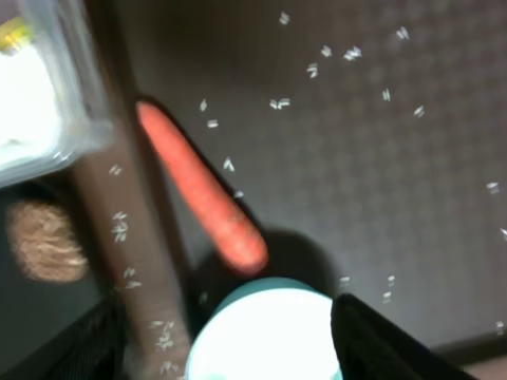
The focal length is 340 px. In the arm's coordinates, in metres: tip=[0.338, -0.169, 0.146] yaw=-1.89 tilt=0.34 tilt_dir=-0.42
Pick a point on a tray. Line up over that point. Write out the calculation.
Tray: at (367, 174)
Going straight down, the gripper lands at: (220, 218)
Gap right in the picture ≈ 0.106 m
Gap up in the picture ≈ 0.029 m
Picture right, in the arm's axes = (cos(yaw), sin(yaw)) = (cos(-1.89), sin(-1.89)) = (-0.314, -0.949)
Picture up, in the arm's axes = (-sin(yaw), cos(yaw)) = (0.949, -0.314)
Move = gap right × picture right + gap up × picture up = 0.106 × (-0.314, -0.949) + 0.029 × (0.949, -0.314) = (-0.006, -0.110) m
Target = tip + move = (0.338, -0.169) + (-0.006, -0.110) = (0.332, -0.279) m
Distance to move = √((-0.006)² + (-0.110)²) = 0.110 m
Lined up before moving (within 0.02 m)? 0.110 ≥ 0.02, so no
